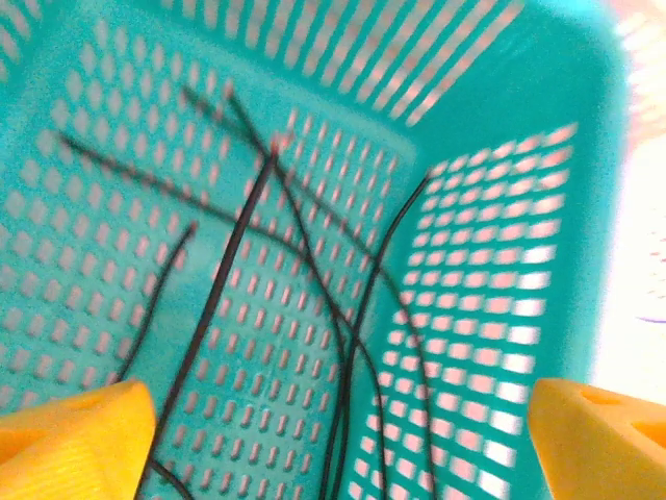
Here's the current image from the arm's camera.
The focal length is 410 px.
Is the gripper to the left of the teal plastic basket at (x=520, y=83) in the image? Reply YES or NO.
YES
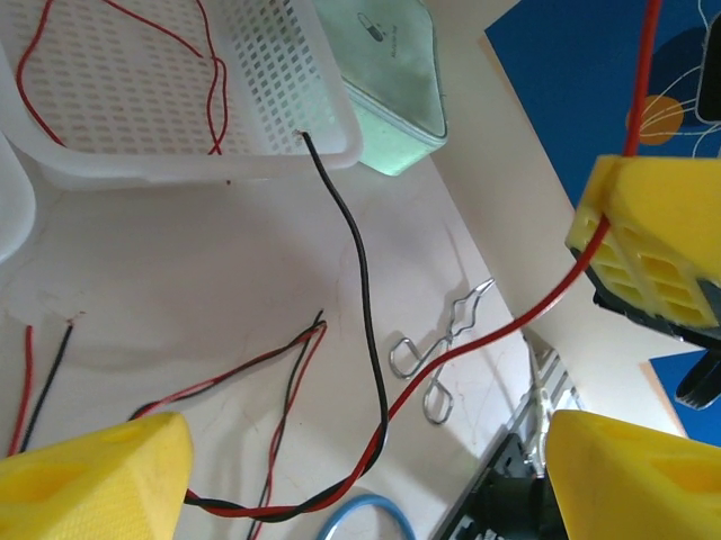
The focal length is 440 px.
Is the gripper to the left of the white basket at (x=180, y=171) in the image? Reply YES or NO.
NO
